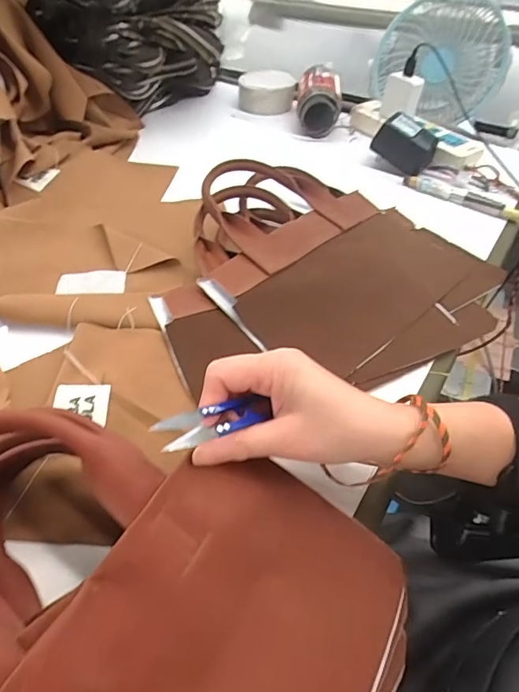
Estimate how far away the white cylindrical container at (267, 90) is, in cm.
78.5
